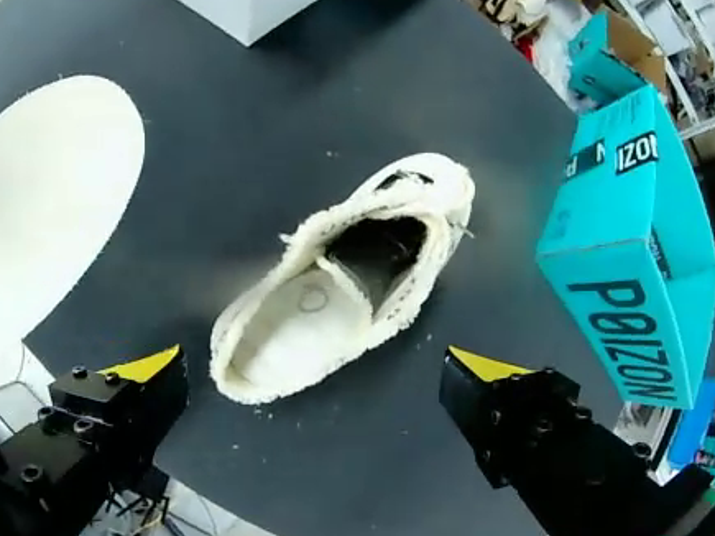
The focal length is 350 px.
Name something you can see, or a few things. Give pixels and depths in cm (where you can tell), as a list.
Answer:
- shoe (342, 280): 20.3 cm
- insole (2, 239)

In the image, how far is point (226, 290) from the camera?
0.26 metres

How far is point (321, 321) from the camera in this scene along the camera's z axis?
0.894 ft

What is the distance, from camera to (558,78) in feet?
4.07

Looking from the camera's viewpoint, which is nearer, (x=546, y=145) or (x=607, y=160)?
(x=607, y=160)

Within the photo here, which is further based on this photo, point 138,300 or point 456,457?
point 456,457

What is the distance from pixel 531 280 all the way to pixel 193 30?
0.46 metres

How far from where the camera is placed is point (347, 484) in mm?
288

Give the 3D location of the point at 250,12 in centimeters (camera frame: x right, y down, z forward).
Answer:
(-8.8, -22.2, 23.1)

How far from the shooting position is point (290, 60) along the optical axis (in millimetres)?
292

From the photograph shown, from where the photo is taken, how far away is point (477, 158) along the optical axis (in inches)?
14.11

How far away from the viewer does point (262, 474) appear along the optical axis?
0.858 ft

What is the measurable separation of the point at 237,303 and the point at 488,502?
1.292 feet

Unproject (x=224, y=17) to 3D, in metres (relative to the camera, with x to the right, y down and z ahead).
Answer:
(-0.122, -0.240, 0.250)

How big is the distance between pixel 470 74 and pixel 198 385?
450 mm

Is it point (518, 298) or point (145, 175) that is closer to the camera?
point (145, 175)

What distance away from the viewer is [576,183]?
1.220ft

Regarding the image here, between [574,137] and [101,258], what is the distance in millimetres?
619
